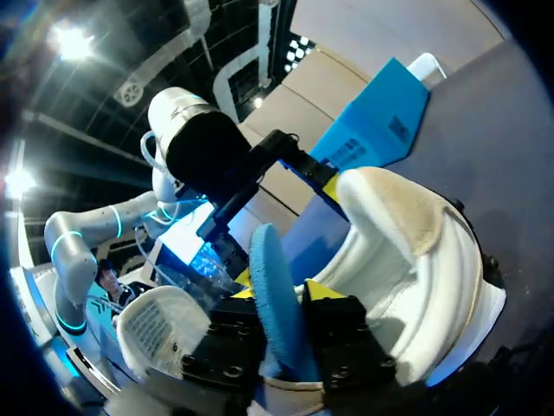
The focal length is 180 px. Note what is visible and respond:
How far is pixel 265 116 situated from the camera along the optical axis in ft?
7.100

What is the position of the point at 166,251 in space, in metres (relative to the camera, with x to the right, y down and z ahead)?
(-1.568, 0.492, 1.913)

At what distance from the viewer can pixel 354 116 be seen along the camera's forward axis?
0.937 feet

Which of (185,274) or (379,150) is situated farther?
(185,274)

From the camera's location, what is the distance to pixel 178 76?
270.8 centimetres

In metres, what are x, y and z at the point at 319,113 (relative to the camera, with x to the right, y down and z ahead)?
(0.414, -1.356, 2.187)

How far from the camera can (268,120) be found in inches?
85.46

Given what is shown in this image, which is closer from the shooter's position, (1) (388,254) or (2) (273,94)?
(1) (388,254)

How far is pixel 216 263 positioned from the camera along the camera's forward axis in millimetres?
1914

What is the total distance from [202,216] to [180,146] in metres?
1.733

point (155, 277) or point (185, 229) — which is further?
point (155, 277)

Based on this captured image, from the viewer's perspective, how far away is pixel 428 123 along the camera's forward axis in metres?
0.254

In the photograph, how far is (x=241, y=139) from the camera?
14.8cm

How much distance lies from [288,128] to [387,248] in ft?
7.773

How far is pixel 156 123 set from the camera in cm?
19.4

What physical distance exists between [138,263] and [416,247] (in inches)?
254.70

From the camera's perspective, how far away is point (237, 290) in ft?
6.316

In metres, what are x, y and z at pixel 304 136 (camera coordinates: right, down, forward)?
(0.193, -0.992, 2.213)

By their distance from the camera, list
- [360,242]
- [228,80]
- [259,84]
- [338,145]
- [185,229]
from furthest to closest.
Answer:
[259,84]
[228,80]
[185,229]
[338,145]
[360,242]

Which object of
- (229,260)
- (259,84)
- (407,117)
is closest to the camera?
(229,260)

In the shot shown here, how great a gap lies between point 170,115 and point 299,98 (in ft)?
8.105

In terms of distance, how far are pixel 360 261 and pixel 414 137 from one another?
323 mm

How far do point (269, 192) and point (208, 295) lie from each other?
1508mm
